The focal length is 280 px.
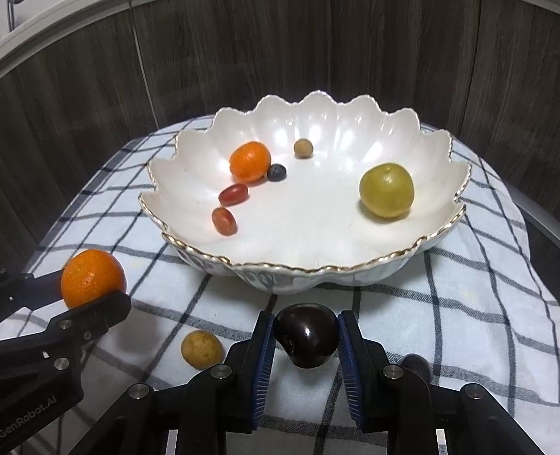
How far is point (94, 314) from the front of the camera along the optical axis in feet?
0.376

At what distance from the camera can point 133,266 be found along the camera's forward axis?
237 millimetres

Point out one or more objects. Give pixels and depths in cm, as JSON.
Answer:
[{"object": "yellow-green plum", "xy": [387, 191], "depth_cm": 21.1}, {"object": "blueberry", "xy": [276, 173], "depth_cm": 28.9}, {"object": "white scalloped bowl", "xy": [417, 245], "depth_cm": 14.3}, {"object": "small yellow fruit", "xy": [202, 350], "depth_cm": 15.3}, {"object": "little tan fruit", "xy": [302, 146], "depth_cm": 31.5}, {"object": "smaller mandarin", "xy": [250, 160], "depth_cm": 27.9}]

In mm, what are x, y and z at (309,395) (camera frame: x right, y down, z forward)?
(16, 99, 144)

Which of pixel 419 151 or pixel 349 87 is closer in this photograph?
pixel 419 151

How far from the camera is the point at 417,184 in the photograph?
0.242 metres

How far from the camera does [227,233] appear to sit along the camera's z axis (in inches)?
9.48

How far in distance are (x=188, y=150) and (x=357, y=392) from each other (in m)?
0.281

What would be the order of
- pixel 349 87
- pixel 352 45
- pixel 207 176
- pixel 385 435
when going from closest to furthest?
pixel 385 435 < pixel 207 176 < pixel 352 45 < pixel 349 87

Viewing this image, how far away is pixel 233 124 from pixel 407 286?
263 millimetres

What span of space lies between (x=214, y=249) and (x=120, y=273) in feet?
0.295

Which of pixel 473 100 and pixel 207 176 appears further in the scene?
pixel 473 100

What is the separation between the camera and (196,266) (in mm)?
169

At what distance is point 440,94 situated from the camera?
39.7 cm

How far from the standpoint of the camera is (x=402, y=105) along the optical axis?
48.8 cm

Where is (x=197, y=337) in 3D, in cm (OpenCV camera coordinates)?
(-5.2, 6.7, 15.9)

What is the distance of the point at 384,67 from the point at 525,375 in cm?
57.1

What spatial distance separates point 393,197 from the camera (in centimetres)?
21.0
